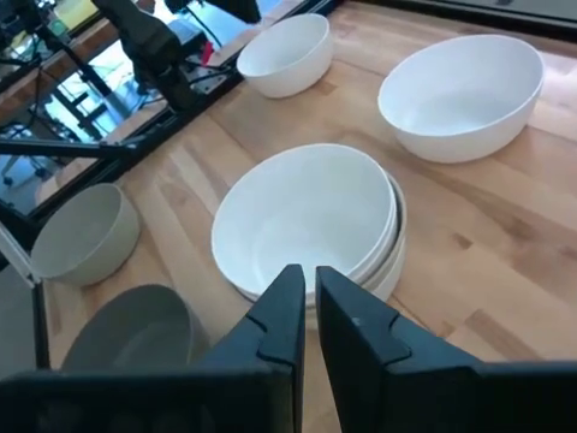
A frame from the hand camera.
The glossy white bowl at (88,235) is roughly 16 centimeters across.
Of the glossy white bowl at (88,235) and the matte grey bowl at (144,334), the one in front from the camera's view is the matte grey bowl.
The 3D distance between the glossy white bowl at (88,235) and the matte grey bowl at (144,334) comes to 25 centimeters.
